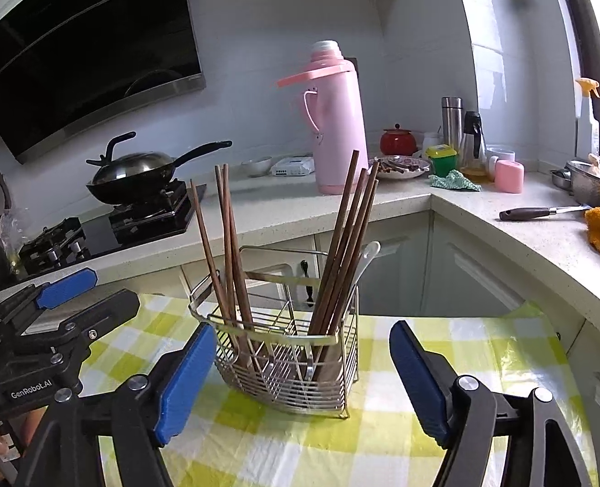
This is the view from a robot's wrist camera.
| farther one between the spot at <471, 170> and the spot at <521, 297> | The spot at <471, 170> |
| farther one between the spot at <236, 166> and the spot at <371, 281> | The spot at <236, 166> |
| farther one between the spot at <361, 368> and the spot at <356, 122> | The spot at <356, 122> |
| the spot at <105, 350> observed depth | 40.1 cm |
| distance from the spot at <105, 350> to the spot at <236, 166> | 82.4 cm |
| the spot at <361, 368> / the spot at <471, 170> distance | 58.5 cm |
